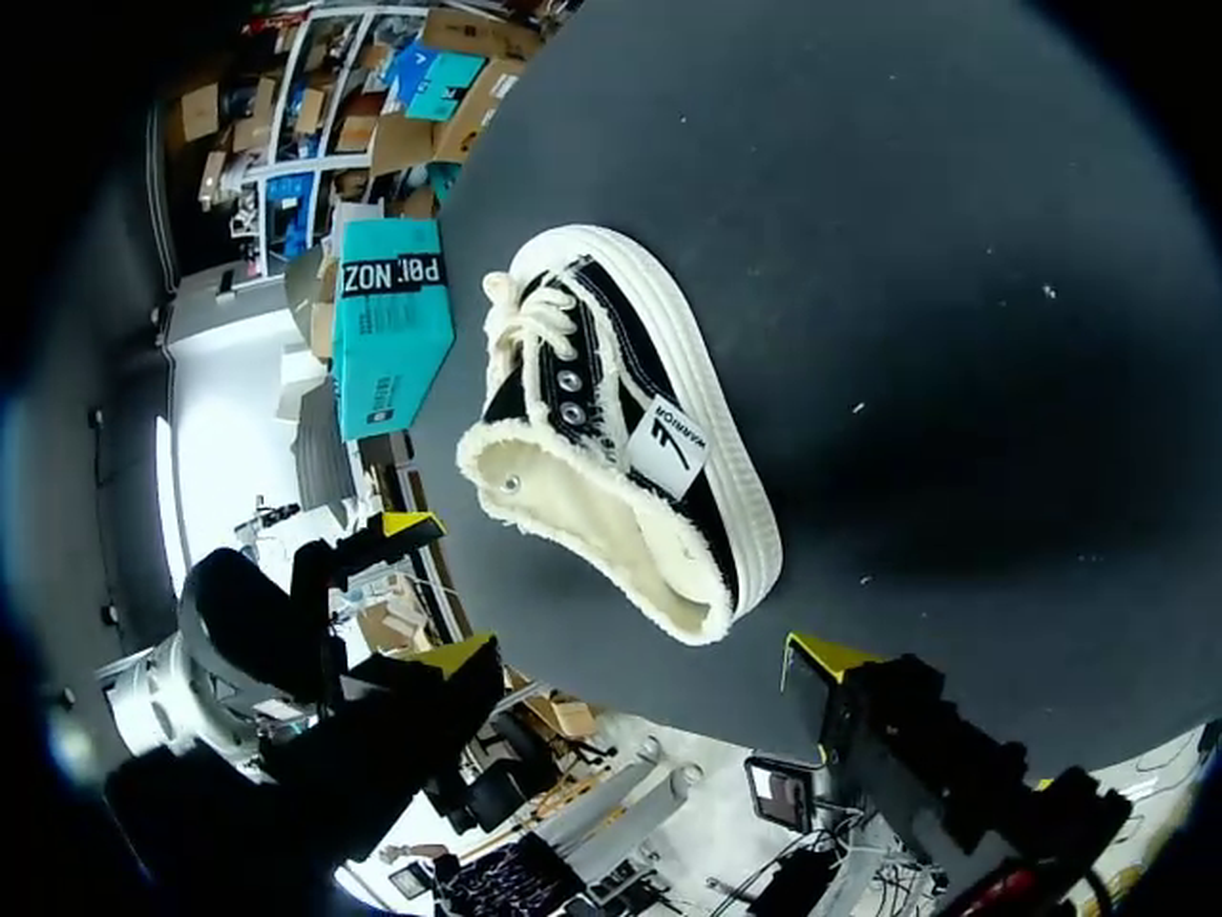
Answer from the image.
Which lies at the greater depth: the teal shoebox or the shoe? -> teal shoebox
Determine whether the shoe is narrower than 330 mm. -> yes
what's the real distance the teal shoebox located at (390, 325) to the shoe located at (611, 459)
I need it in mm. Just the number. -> 403
